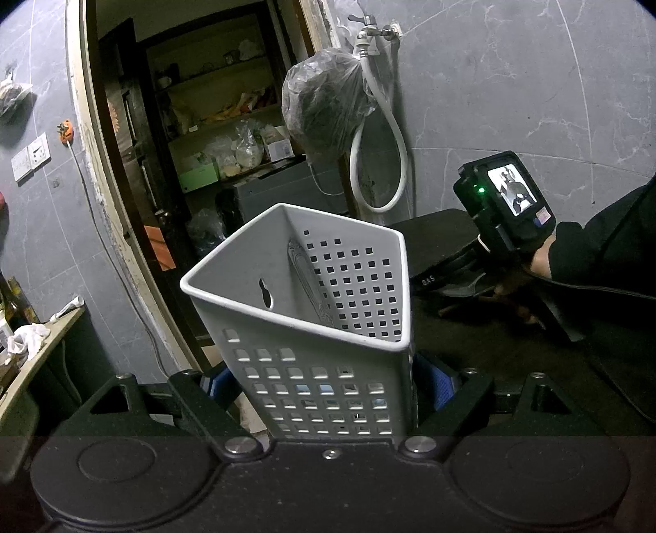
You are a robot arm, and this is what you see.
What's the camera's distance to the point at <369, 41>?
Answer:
Around 561 mm.
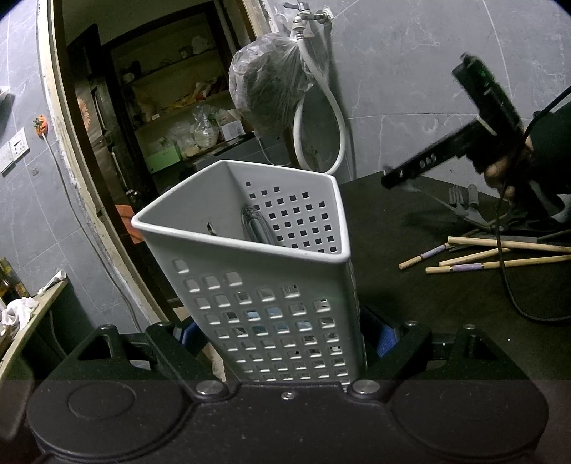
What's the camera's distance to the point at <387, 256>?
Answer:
Around 322 mm.
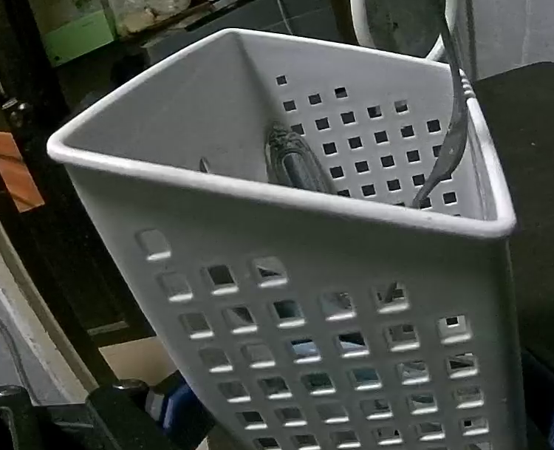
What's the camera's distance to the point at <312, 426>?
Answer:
Around 124 mm.
